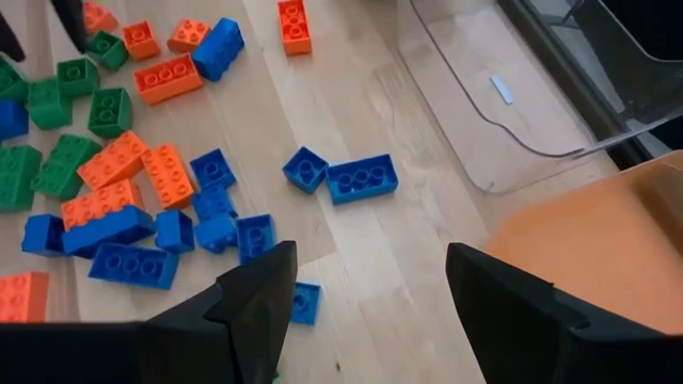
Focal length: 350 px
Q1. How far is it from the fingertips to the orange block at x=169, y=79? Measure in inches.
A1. 14.0

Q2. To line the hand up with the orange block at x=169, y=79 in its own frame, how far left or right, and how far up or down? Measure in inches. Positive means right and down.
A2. -7.8, -1.6

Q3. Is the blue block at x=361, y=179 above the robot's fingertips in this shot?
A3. yes

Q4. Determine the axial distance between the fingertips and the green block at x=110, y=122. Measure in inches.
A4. 10.2

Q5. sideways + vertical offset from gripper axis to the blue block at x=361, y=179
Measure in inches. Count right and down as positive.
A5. 0.2, 2.0

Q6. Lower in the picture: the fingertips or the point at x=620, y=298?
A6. the point at x=620, y=298

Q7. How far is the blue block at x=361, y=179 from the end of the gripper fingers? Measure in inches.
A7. 9.1

